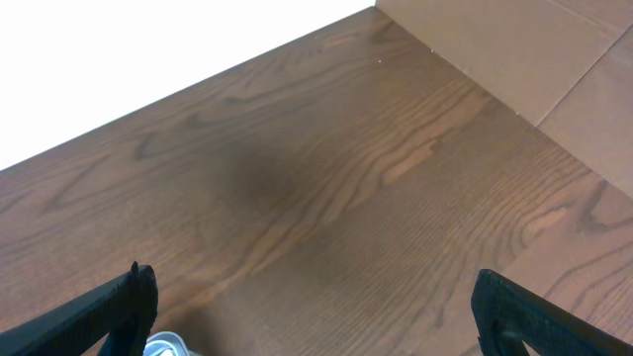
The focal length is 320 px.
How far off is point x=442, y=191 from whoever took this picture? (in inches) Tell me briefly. I'd say 18.5in.
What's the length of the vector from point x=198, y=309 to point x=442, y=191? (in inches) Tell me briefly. Somewhere around 14.4in.
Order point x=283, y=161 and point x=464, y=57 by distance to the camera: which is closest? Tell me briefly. Point x=283, y=161 is the nearer one.
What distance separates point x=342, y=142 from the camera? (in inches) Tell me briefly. Roughly 20.2in.
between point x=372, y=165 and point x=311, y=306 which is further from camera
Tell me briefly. Point x=372, y=165 is deeper.
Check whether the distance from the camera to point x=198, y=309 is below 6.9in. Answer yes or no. no
